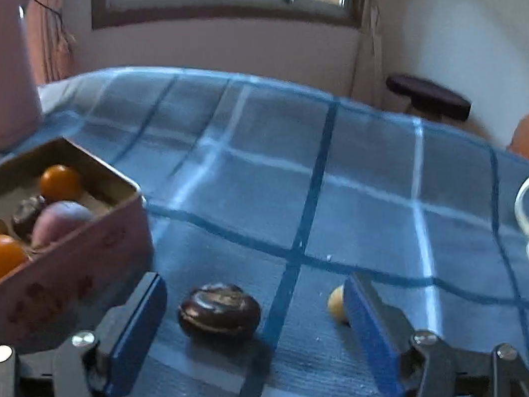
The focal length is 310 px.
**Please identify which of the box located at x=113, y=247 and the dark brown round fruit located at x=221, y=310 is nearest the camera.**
The dark brown round fruit

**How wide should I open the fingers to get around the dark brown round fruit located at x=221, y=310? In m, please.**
0.043 m

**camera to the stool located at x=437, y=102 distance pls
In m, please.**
1.590 m

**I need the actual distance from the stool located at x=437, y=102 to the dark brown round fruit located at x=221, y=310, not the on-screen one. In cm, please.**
197.1 cm

